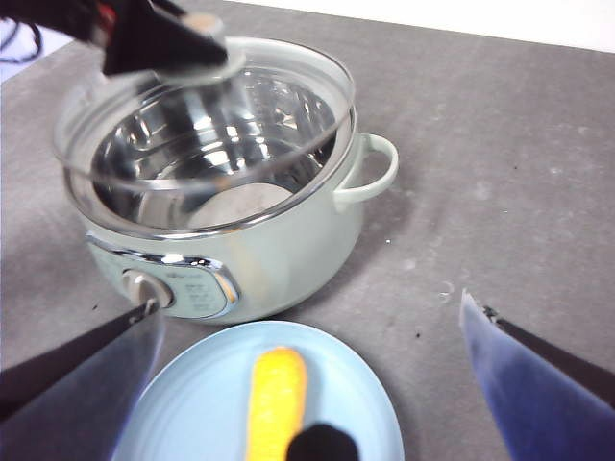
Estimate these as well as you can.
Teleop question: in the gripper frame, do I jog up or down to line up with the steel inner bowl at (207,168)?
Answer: down
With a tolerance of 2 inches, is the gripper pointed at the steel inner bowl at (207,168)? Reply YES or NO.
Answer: NO
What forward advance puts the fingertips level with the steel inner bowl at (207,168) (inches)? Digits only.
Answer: 13.4
